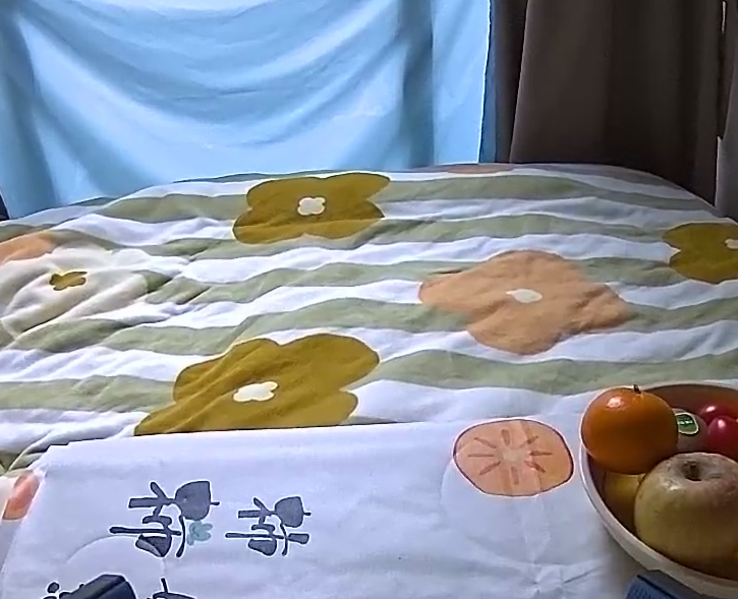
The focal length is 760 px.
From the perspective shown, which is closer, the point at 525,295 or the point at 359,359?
the point at 359,359

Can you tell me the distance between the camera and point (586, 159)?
164.4cm

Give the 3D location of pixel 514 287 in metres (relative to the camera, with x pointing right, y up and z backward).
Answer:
(0.210, 0.020, -1.086)

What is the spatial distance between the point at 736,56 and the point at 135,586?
5.058 ft

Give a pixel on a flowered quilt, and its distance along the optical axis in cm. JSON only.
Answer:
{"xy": [292, 312], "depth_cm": 104.3}

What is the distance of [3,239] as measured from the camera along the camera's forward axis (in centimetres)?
129.2

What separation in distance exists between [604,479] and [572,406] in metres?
0.414

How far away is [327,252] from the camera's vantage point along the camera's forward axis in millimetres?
1207

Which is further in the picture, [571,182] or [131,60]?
[131,60]

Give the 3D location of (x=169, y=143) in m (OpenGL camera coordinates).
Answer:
(-0.459, 0.369, -1.701)

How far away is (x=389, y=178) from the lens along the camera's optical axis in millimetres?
1414

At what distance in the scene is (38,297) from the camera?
1.114 meters

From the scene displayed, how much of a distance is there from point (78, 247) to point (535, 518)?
103.5cm

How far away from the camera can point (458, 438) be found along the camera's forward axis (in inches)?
20.67

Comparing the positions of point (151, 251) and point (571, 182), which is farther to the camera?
point (571, 182)

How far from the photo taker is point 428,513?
46.1cm

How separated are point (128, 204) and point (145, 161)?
35.4cm

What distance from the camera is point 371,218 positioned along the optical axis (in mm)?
1303
